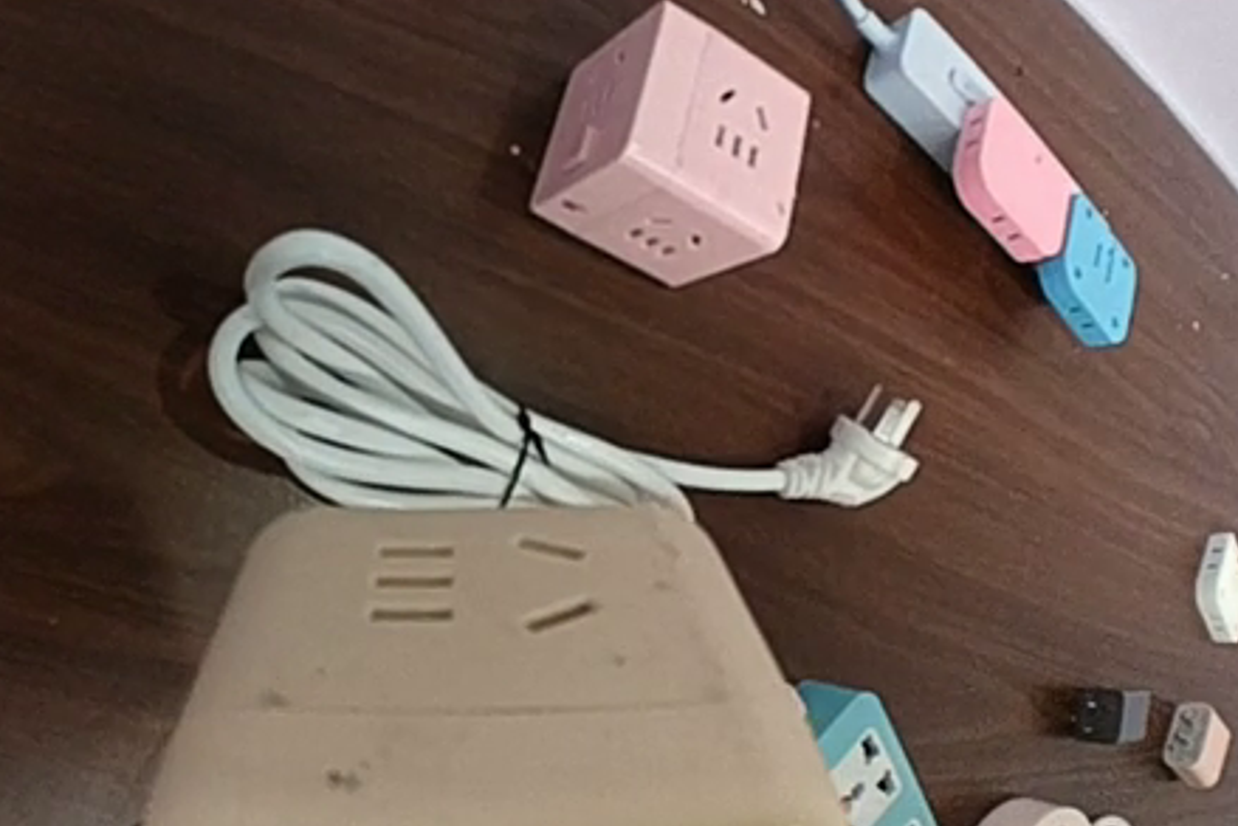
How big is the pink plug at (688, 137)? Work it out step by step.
Physical span ≈ 7.7 cm
Edge pixels: (622, 261), (737, 47)
Span in the image = √((737 - 622)² + (261 - 47)²) = 243 px
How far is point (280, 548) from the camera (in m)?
0.104
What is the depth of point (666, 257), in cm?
29.7
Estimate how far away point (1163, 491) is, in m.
0.461
